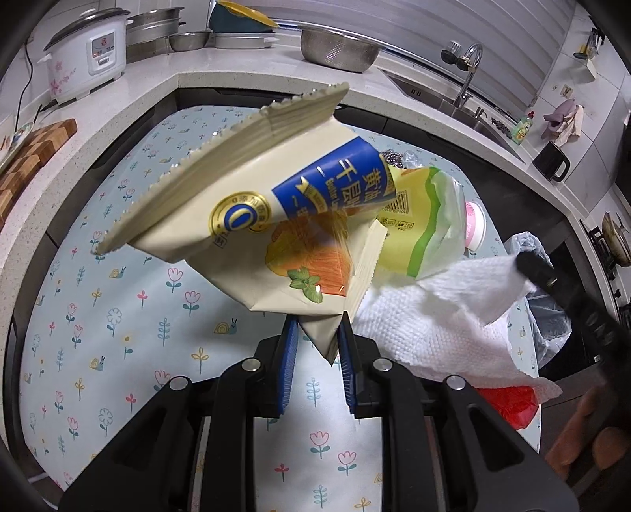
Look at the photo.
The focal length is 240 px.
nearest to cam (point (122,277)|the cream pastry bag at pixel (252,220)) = the cream pastry bag at pixel (252,220)
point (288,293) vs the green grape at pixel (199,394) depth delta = no green grape visible
